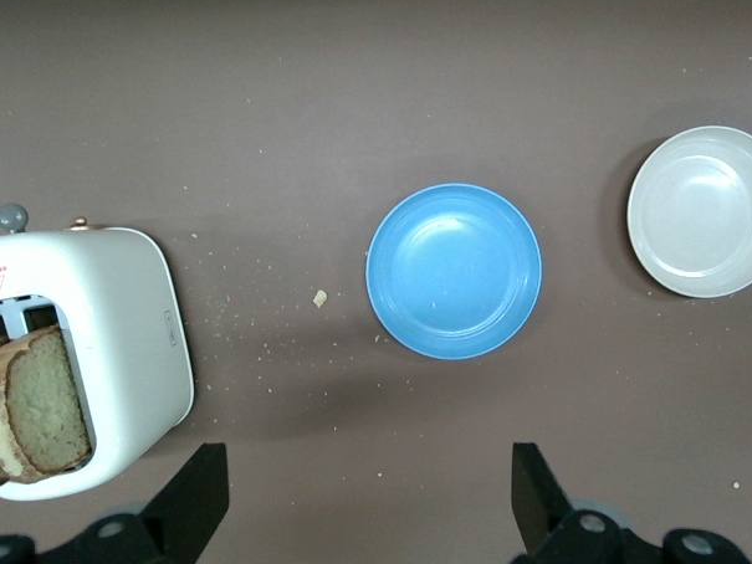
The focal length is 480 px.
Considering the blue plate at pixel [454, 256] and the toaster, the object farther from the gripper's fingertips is the blue plate.
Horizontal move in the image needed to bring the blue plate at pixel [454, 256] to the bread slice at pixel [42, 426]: left.
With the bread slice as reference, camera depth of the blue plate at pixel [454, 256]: farther.
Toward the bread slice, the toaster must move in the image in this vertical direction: down.
